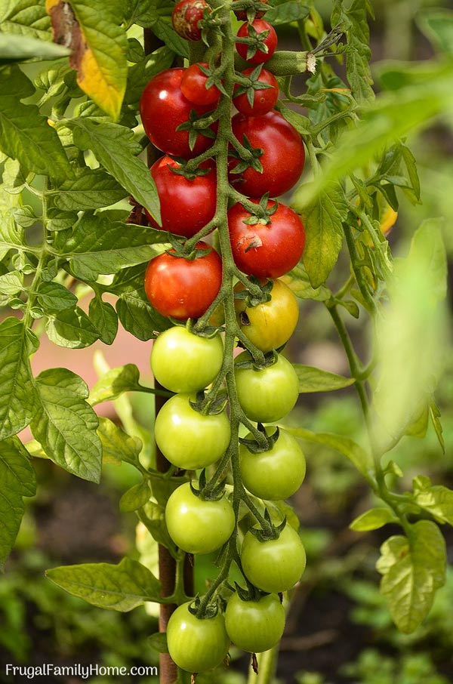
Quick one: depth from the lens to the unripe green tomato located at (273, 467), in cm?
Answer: 43.0cm
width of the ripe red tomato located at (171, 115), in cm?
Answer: 3.3cm
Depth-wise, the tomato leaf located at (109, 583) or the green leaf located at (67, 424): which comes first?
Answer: The green leaf
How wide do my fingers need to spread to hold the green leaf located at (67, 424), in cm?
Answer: 2.5cm
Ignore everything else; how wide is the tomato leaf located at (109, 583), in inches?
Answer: 0.8in
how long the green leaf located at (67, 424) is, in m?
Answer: 0.044m
